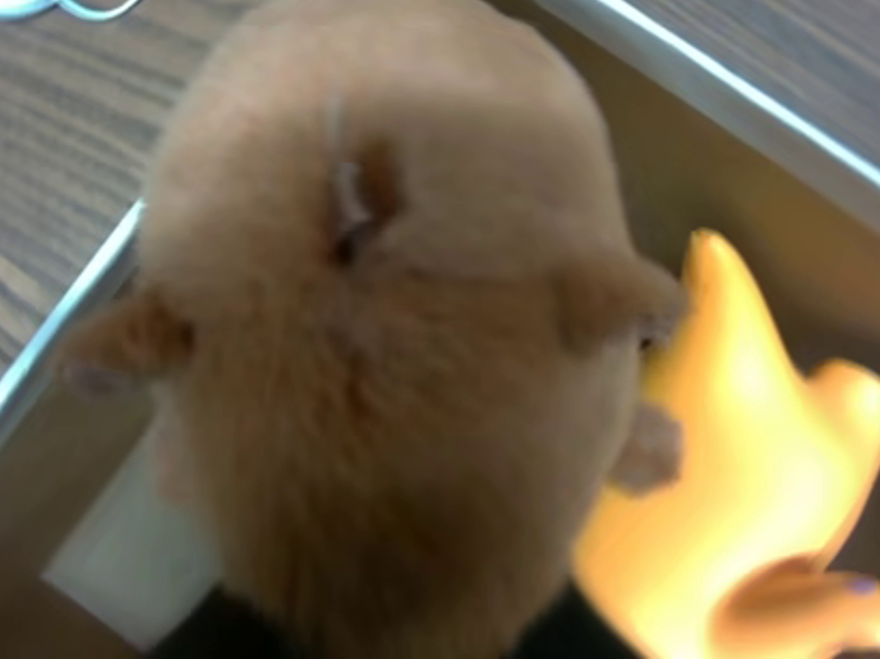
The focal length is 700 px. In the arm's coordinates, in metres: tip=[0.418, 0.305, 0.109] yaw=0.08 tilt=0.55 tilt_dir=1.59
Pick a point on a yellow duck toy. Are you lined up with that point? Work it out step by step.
Yellow duck toy: at (707, 553)
Spot straight below the gripper: (388, 525)
Gap right in the picture ≈ 0.069 m
Gap up in the picture ≈ -0.017 m
Picture right, in the arm's axes = (cos(yaw), sin(yaw)) = (cos(0.08), sin(0.08)) = (0.997, 0.080)
Picture up, in the arm's axes = (-sin(yaw), cos(yaw)) = (-0.080, 0.997)
Move = gap right × picture right + gap up × picture up = 0.069 × (0.997, 0.080) + (-0.017) × (-0.080, 0.997) = (0.070, -0.011) m
New position = tip + move = (0.418, 0.305) + (0.070, -0.011) = (0.488, 0.294) m
Distance to move = √(0.070² + (-0.011)²) = 0.071 m
Lined up (within 0.02 m)? 0.071 ≥ 0.02, so no
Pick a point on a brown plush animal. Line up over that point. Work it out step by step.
Brown plush animal: at (392, 307)
Spot straight below the gripper: (388, 525)
Gap right in the picture ≈ 0.000 m
Gap up in the picture ≈ 0.028 m
Picture right, in the arm's axes = (cos(yaw), sin(yaw)) = (cos(0.08), sin(0.08)) = (0.997, 0.080)
Picture up, in the arm's axes = (-sin(yaw), cos(yaw)) = (-0.080, 0.997)
Move = gap right × picture right + gap up × picture up = 0.000 × (0.997, 0.080) + 0.028 × (-0.080, 0.997) = (-0.002, 0.028) m
New position = tip + move = (0.418, 0.305) + (-0.002, 0.028) = (0.416, 0.333) m
Distance to move = √((-0.002)² + 0.028²) = 0.028 m
Lined up already (within 0.02 m)? 0.028 ≥ 0.02, so no
